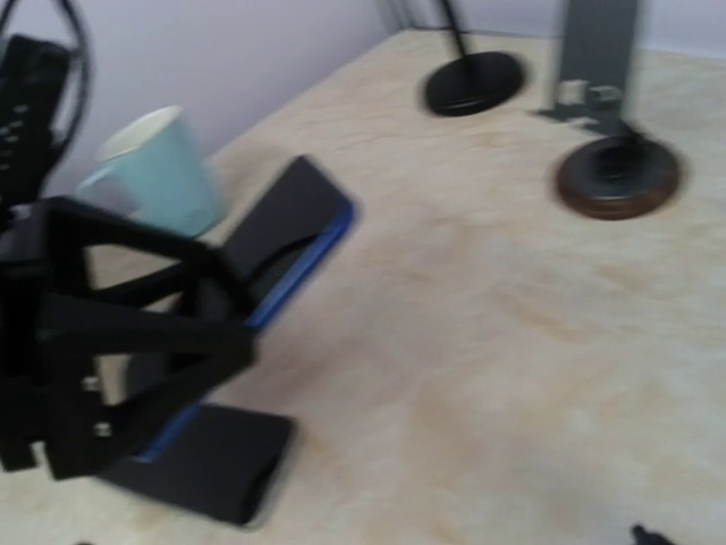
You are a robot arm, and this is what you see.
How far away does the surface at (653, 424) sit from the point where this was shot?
Around 24.7 centimeters.
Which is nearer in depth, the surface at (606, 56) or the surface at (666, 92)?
Going with the surface at (606, 56).
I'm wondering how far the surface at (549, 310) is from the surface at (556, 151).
approx 16.8 centimeters
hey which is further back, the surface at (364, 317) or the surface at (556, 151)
The surface at (556, 151) lies farther out.
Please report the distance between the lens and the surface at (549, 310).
32.2 centimeters or so.
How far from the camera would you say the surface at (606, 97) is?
Roughly 32.7 centimeters.
